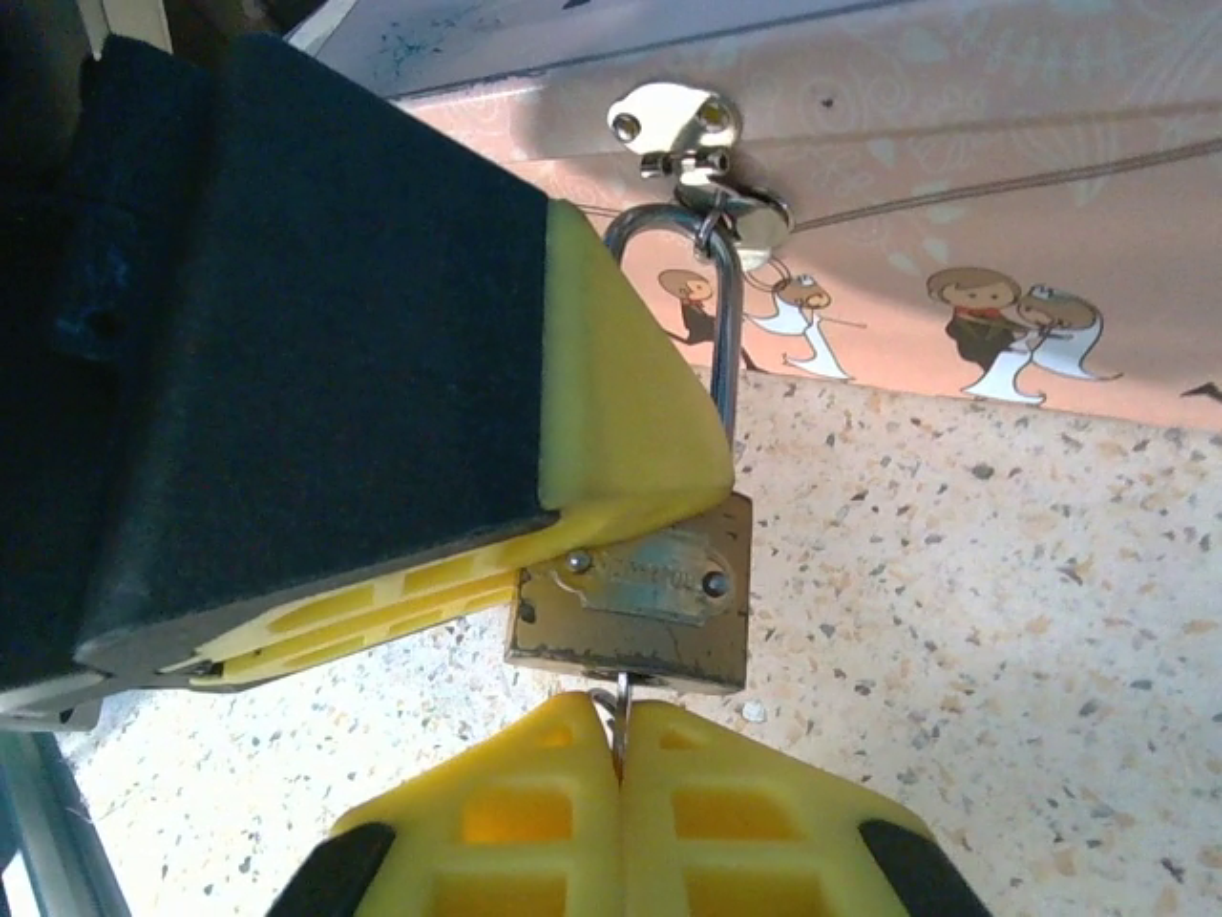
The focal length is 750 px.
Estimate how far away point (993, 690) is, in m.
0.122
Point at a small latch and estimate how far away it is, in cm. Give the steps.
Location: (684, 128)
Opposite edges: (632, 91), (789, 231)
Apparent size = sqrt((789 - 632)^2 + (231 - 91)^2) = 210 px
True size ≈ 3.2 cm
Distance = focal length * true size / apparent size = 750 * 3.2 / 210 = 11.4 cm
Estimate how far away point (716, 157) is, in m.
0.110
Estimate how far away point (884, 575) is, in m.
0.140
